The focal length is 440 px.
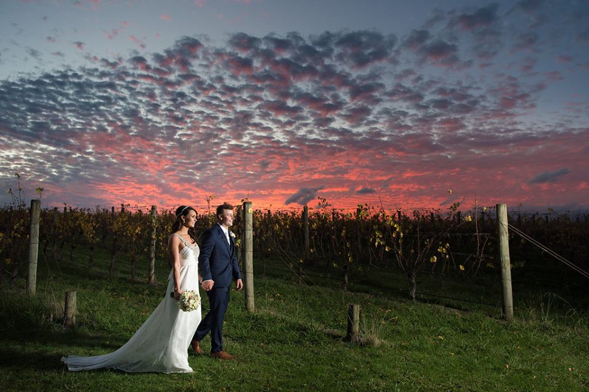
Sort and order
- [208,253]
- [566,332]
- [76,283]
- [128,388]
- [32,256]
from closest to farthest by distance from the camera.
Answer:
[128,388] → [208,253] → [566,332] → [32,256] → [76,283]

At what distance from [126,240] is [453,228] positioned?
14.1 meters

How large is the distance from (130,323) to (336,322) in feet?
11.5

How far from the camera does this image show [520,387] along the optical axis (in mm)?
4988

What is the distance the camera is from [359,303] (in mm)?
9570

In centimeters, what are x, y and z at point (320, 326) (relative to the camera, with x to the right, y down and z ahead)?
(42, 211, 712)

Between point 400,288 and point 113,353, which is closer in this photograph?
point 113,353

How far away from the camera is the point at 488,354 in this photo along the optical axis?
20.2 feet

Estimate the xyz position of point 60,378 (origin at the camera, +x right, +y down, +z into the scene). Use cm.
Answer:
(-252, 197, 473)

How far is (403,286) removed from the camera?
12797 millimetres

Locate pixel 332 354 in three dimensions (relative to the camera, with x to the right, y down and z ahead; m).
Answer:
(0.49, 2.07, 5.74)

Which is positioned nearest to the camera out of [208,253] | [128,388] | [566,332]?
[128,388]

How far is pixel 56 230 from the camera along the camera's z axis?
1639cm

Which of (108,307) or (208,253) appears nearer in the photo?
(208,253)

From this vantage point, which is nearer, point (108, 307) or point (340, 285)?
point (108, 307)

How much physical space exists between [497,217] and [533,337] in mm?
2692

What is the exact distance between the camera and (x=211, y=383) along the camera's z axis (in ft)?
15.1

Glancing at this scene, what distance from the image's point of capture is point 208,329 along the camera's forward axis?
18.1 ft

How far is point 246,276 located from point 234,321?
1.02 m

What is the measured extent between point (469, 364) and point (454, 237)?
1480 centimetres

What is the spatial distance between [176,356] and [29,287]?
6.11 meters

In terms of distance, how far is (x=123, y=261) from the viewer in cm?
1700

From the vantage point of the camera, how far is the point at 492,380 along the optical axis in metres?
5.14
